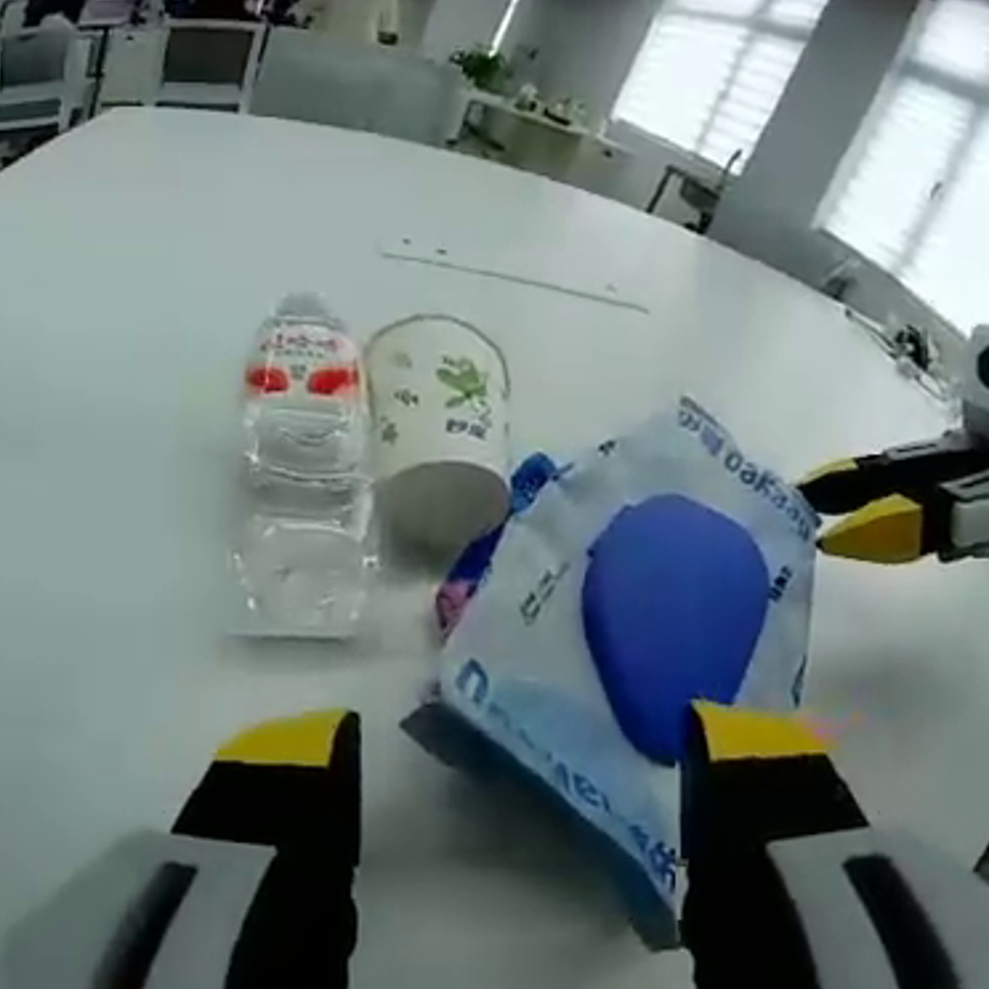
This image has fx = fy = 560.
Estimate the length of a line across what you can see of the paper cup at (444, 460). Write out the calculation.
Physical span ~ 10.2 cm
Endpoints: (432, 316), (453, 551)
Span in pixels = sqrt((453 - 432)**2 + (551 - 316)**2) = 236 px
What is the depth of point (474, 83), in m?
2.958
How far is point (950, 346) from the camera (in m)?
1.851
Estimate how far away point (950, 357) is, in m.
1.851
